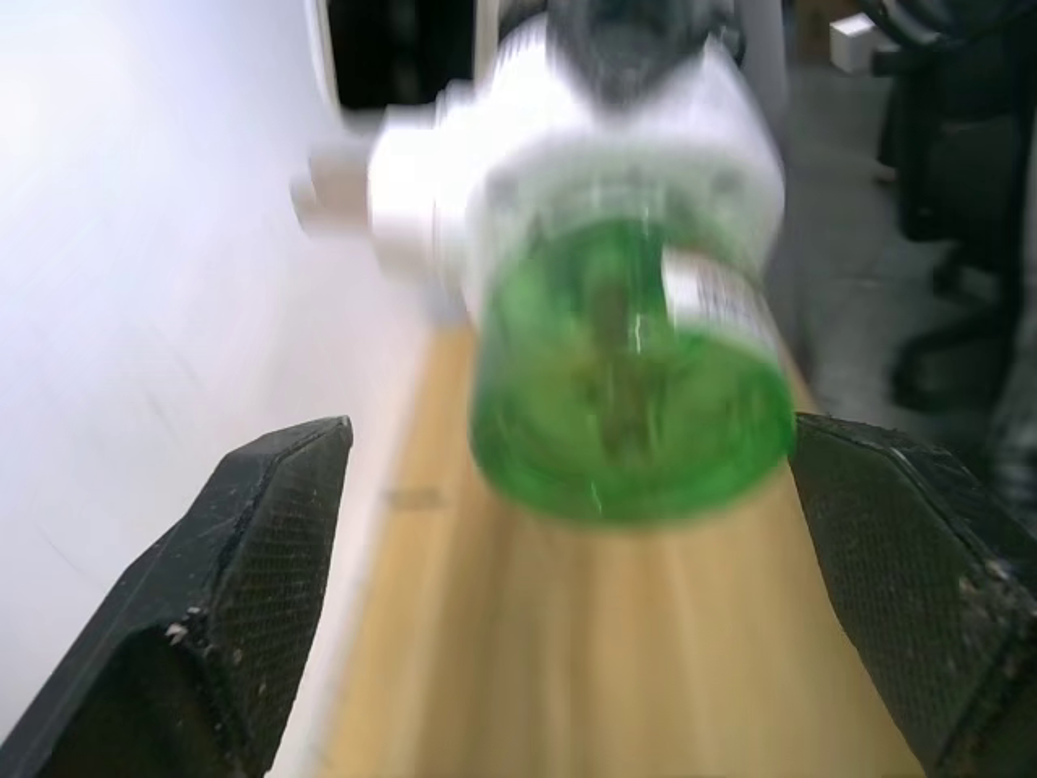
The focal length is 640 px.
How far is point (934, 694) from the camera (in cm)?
6.6
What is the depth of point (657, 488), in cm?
9.7
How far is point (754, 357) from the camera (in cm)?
8.9
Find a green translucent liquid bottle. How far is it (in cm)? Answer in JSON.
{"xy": [660, 323], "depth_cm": 8.5}
